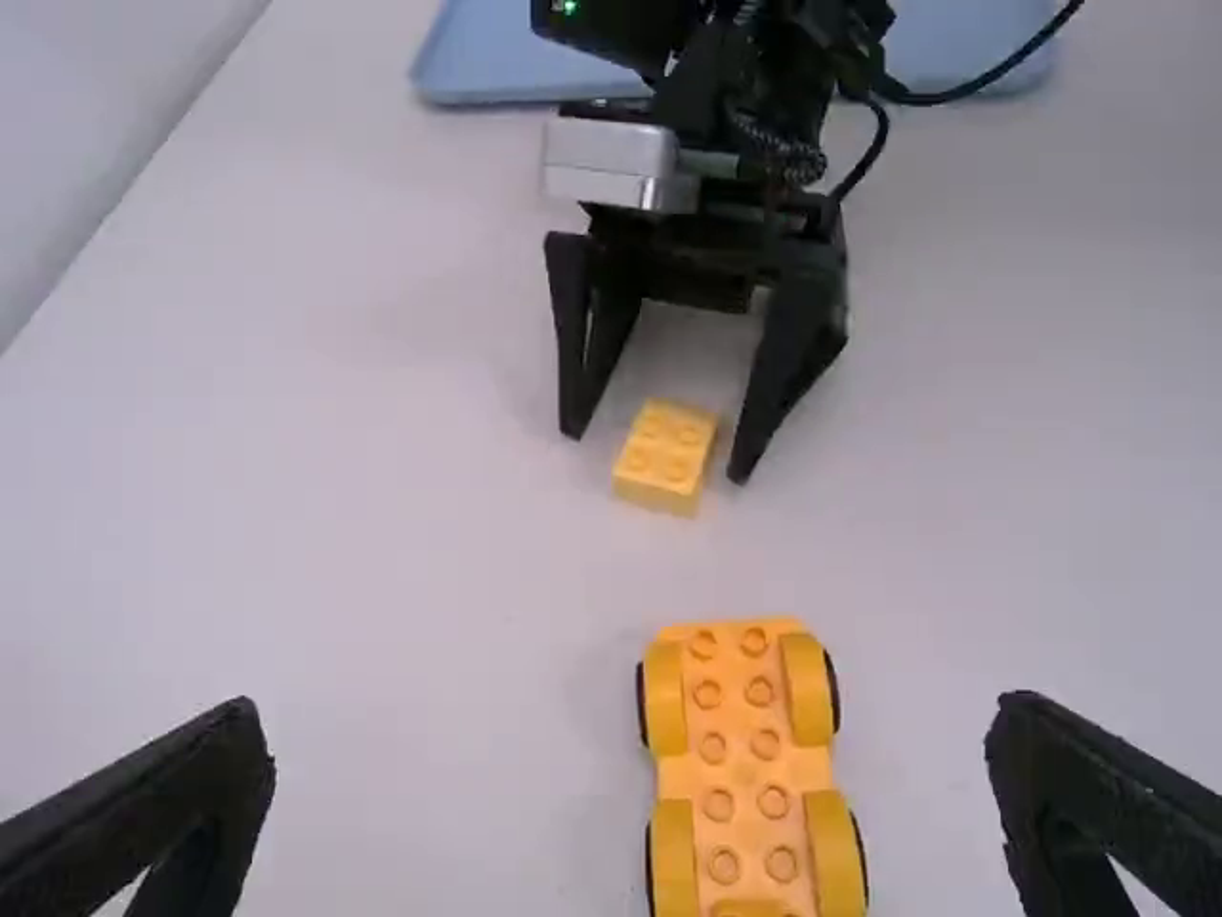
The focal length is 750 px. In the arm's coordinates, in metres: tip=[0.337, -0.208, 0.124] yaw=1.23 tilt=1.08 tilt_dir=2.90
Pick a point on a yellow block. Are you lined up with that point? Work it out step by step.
Yellow block: at (663, 459)
Going straight down, the gripper lands at: (717, 867)
Gap right in the picture ≈ -0.012 m
Gap up in the picture ≈ 0.140 m
Picture right, in the arm's axes = (cos(yaw), sin(yaw)) = (cos(1.23), sin(1.23)) = (0.334, 0.942)
Picture up, in the arm's axes = (-sin(yaw), cos(yaw)) = (-0.942, 0.334)
Move = gap right × picture right + gap up × picture up = -0.012 × (0.334, 0.942) + 0.140 × (-0.942, 0.334) = (-0.136, 0.035) m
New position = tip + move = (0.337, -0.208) + (-0.136, 0.035) = (0.201, -0.173) m
Distance to move = √((-0.136)² + 0.035²) = 0.140 m
Lined up (within 0.02 m)? 0.140 ≥ 0.02, so no
